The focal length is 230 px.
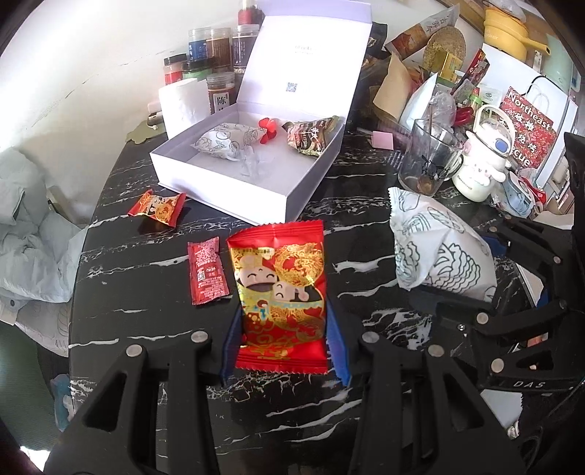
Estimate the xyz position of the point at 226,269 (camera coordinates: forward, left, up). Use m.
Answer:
(0.228, 0.062, -0.037)

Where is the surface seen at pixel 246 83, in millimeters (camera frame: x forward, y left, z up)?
(373, 79, 303)

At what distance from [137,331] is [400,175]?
16.69 inches

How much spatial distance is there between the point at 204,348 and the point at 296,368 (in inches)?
2.15

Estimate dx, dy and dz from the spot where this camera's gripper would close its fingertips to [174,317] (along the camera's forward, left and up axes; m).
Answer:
(0.059, 0.108, -0.046)

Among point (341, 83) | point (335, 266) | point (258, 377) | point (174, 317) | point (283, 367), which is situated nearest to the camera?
point (283, 367)

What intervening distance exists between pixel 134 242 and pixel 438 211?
0.311 metres

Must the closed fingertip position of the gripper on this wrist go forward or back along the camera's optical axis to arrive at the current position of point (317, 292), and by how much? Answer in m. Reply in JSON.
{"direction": "back", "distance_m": 0.022}

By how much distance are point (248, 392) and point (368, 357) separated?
13.7 centimetres

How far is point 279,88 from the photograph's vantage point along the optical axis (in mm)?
354

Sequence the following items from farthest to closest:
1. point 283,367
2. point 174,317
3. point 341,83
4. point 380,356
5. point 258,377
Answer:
point 341,83
point 174,317
point 258,377
point 283,367
point 380,356

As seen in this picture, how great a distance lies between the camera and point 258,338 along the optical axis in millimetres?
99

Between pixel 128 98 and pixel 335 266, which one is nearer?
pixel 335 266

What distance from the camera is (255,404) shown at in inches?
5.74

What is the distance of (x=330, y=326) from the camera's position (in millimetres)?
94

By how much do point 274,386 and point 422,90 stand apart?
1.735 feet

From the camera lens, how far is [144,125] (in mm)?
467

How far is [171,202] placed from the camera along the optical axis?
0.260m

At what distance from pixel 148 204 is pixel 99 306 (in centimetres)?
14.2

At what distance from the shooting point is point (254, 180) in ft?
1.029

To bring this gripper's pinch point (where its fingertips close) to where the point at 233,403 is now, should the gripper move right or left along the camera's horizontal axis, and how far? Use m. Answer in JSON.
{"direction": "left", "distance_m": 0.043}

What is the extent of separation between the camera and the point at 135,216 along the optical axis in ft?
0.882

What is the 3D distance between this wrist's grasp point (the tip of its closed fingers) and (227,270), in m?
0.115

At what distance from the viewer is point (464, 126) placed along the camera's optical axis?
326 mm

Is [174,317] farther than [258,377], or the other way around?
[174,317]

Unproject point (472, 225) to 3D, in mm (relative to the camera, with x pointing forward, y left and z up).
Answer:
(289, -323, 15)
